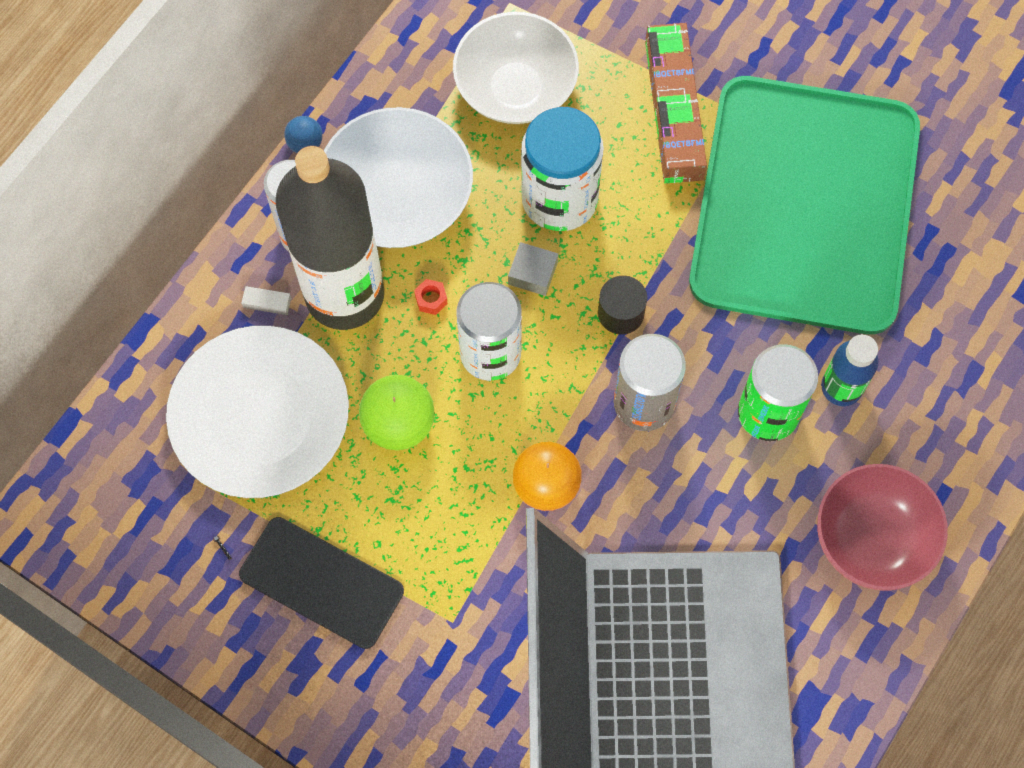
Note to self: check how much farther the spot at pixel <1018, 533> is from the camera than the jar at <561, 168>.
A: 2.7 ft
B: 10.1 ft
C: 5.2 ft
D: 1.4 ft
A
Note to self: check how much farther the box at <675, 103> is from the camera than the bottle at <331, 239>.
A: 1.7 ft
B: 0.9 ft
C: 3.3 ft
B
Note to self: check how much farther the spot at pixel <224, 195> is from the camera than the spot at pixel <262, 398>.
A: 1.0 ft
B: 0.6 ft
A
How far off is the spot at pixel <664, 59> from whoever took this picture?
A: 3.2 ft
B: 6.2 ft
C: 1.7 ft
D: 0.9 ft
B
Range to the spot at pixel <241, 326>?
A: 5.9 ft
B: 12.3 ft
A
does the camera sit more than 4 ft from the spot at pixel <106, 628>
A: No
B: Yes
B
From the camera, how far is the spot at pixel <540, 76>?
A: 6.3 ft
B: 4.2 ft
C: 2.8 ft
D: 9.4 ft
A
